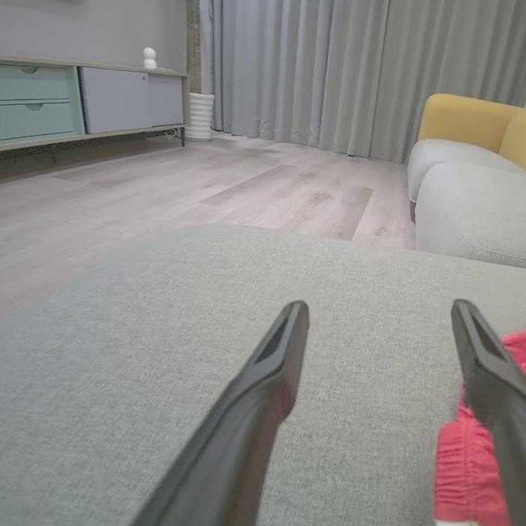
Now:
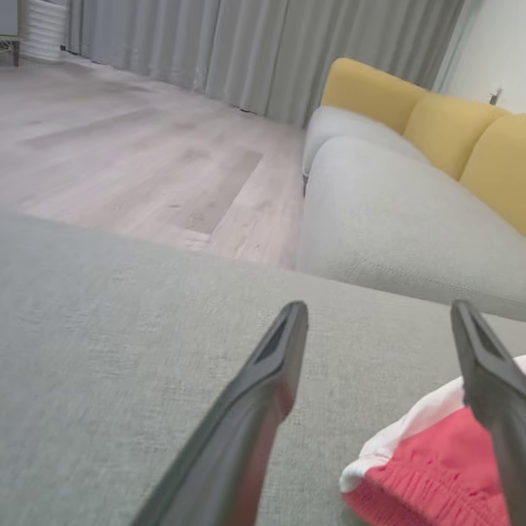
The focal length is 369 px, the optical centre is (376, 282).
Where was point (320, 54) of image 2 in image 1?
[414, 95]
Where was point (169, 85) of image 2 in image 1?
[291, 144]
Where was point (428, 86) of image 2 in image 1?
[521, 104]
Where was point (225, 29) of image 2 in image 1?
[332, 90]
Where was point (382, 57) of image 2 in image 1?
[471, 86]
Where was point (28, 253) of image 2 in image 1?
[296, 240]
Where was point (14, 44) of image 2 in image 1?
[181, 130]
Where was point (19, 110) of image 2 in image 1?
[195, 179]
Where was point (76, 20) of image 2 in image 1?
[219, 105]
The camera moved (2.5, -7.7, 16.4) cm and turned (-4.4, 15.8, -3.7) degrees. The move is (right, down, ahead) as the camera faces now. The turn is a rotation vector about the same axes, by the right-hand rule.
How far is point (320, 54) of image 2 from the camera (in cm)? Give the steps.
In image 1: (414, 95)
Lens distortion: small
Corrected for the turn = (414, 95) rotated by (4.4, -15.8, 3.7) degrees = (325, 56)
Disparity in x = 325 − 320 = 5 px, too small to triangulate
Estimated depth ≈ 310.7 cm
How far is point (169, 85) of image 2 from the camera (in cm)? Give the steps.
In image 1: (291, 144)
Lens distortion: too large to triangulate
Estimated depth ≈ 302.2 cm
